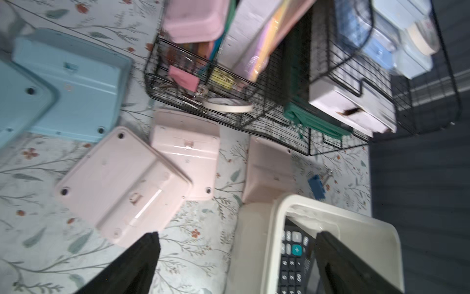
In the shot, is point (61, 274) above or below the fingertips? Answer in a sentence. Point (61, 274) appears below the fingertips in the shot.
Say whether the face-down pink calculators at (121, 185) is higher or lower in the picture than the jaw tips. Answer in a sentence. The face-down pink calculators at (121, 185) is higher in the picture.
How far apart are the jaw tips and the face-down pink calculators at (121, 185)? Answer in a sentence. The face-down pink calculators at (121, 185) sits 20.3 cm from the gripper's fingertips.
